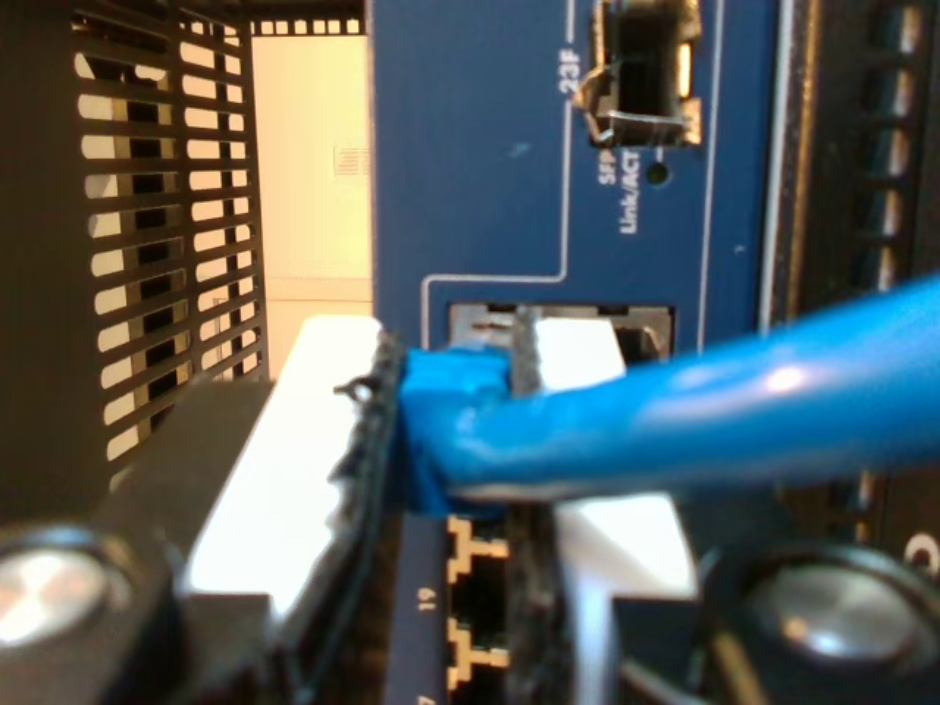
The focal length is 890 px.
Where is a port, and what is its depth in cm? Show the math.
Pixel: (638, 102)
Endpoints: (588, 73), (691, 73)
Span in the image = 691 − 588 = 103 px
Real span ≈ 1.1 cm
Depth = focal length × real span ÷ span in the image = 890 × 1.1 ÷ 103 = 9.5 cm
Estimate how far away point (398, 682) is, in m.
0.113
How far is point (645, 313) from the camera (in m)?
0.101
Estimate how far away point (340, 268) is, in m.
1.972
